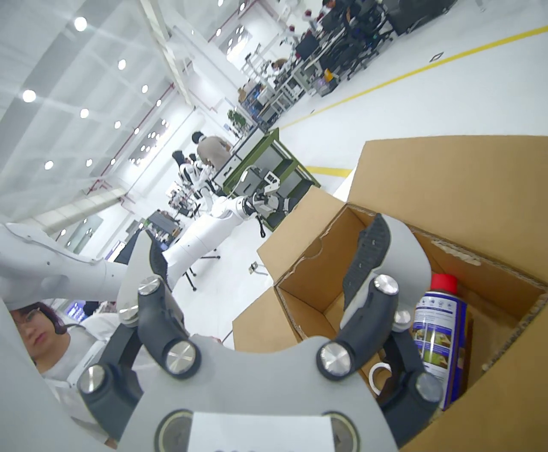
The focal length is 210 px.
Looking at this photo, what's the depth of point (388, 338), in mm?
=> The depth is 74mm.
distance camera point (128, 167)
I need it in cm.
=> Maybe 563.8cm.
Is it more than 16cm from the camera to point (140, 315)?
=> No
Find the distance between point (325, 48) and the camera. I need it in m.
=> I'd estimate 3.221m.
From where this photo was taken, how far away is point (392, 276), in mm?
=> 74mm from the camera.
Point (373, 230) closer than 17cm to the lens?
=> Yes
